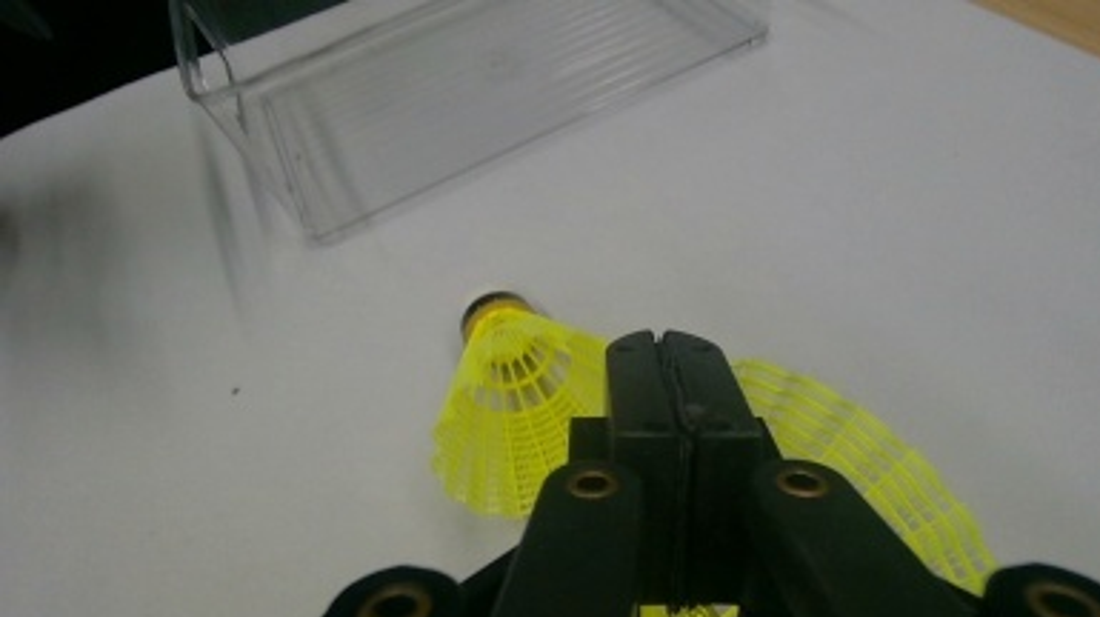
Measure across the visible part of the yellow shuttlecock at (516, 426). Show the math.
Real size ≈ 6.5 cm
Opposite edges: (495, 513), (544, 317)
Size in pixels = √((544 - 495)² + (513 - 317)²) = 202 px
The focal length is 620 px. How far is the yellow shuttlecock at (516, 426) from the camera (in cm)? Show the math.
Depth = focal length · real size / size in pixels = 620 · 6.5 / 202 = 20.0 cm
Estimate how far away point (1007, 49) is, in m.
0.286
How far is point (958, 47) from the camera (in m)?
0.292
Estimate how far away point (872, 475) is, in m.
0.183
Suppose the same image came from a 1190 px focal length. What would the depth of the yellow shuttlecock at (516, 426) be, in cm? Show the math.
Depth = focal length · real size / size in pixels = 1190 · 6.5 / 202 = 38.3 cm
